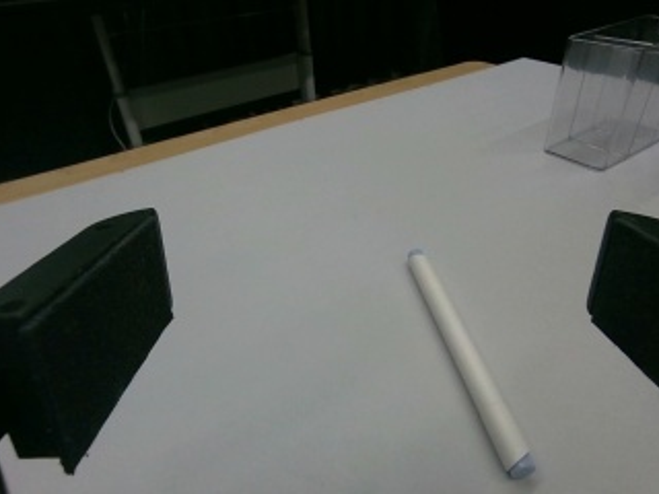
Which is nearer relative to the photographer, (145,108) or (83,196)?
(83,196)

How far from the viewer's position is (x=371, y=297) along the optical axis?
0.913ft

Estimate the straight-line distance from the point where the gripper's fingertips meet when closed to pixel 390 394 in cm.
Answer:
13.1

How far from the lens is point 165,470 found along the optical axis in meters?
0.20

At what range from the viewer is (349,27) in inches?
100.93

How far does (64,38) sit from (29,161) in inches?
19.42

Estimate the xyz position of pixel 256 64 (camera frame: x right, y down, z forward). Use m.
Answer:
(-0.308, -0.772, 1.903)

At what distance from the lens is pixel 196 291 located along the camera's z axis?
29.7 centimetres

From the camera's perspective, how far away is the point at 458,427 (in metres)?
0.20

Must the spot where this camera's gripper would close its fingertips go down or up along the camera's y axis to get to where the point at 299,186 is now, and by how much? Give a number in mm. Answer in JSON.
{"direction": "up", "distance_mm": 57}

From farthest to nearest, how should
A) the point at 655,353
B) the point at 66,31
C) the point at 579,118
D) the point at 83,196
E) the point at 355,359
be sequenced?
1. the point at 66,31
2. the point at 83,196
3. the point at 579,118
4. the point at 355,359
5. the point at 655,353

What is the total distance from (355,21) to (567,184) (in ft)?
8.29

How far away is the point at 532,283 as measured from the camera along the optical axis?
27.6 cm

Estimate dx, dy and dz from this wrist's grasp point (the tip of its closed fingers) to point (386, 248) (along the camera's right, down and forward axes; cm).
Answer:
(2.6, -0.1, 20.7)

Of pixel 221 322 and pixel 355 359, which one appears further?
pixel 221 322

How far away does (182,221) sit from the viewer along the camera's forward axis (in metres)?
0.37

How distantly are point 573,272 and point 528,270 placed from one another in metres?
0.03

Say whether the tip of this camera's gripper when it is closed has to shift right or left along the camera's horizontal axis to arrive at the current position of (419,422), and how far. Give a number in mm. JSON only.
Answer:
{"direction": "right", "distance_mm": 28}

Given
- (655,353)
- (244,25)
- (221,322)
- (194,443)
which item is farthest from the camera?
(244,25)

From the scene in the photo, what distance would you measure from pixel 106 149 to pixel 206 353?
183.0 centimetres

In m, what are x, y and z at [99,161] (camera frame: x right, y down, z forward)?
(-0.264, -0.098, 0.522)

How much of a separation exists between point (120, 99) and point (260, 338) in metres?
1.65

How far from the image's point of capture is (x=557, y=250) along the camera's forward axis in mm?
301

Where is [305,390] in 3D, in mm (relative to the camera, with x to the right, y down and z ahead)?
(-12, 72, 226)

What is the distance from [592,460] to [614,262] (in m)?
0.14

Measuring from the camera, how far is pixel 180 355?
0.829 feet

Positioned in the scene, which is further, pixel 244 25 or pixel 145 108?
pixel 244 25
